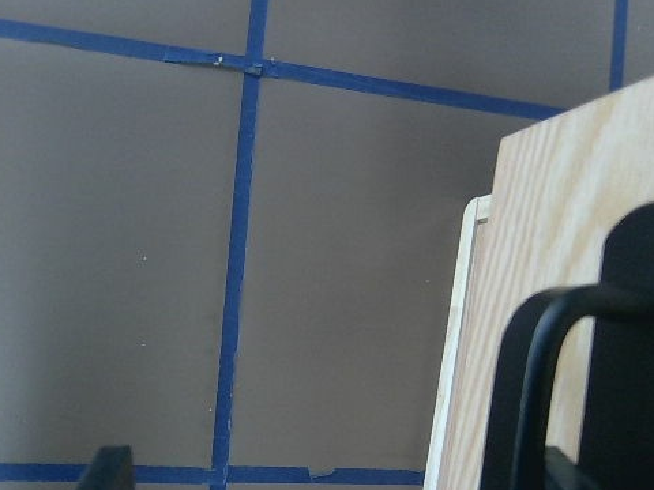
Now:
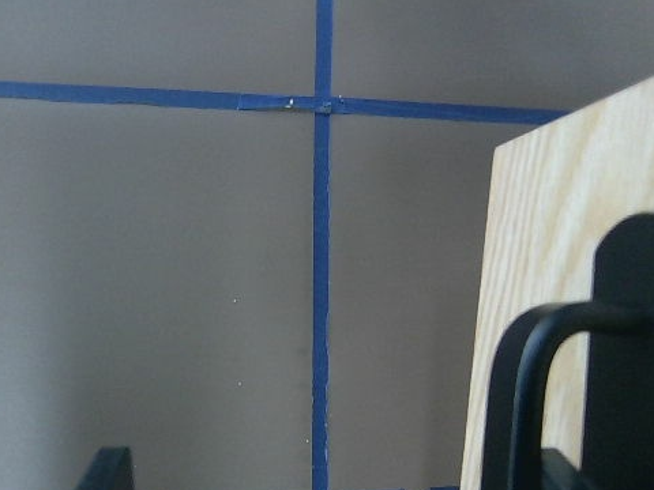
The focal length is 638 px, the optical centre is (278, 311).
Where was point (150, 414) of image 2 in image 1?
[46, 368]
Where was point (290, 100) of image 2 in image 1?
[220, 57]
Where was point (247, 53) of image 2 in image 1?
[178, 4]
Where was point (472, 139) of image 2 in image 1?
[406, 117]
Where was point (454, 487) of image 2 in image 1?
[361, 470]
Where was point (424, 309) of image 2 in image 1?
[342, 285]
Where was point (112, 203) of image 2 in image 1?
[22, 145]
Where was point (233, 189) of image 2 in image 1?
[152, 143]
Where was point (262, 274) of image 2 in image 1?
[176, 234]
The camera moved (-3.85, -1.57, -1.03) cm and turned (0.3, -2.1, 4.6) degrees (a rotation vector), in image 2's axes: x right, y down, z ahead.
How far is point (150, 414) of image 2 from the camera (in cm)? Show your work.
Same point in image 1: (46, 368)
Lens distortion: small
Corrected for the turn = (46, 368) rotated by (-0.3, 2.1, -4.6) degrees = (77, 388)
Disparity in x = 77 - 150 = -73 px
Pixels from centre = 77 - 278 = -201 px
Depth = (focal length × move right - pixels from centre × move ahead) / disparity = (638 × (-3.85) - (-201) × (-1.03)) / (-73) = (-2456.3 - 207.03) / (-73) = -2663.33 / (-73) = 36.5 cm
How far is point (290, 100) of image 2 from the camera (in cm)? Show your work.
Same point in image 1: (220, 57)
Lens distortion: small
Corrected for the turn = (220, 57) rotated by (-0.3, 2.1, -4.6) degrees = (224, 66)
Disparity in x = 224 - 290 = -66 px
Pixels from centre = 224 - 278 = -54 px
Depth = (focal length × move right - pixels from centre × move ahead) / disparity = (638 × (-3.85) - (-54) × (-1.03)) / (-66) = (-2456.3 - 55.62) / (-66) = -2511.92 / (-66) = 38.1 cm
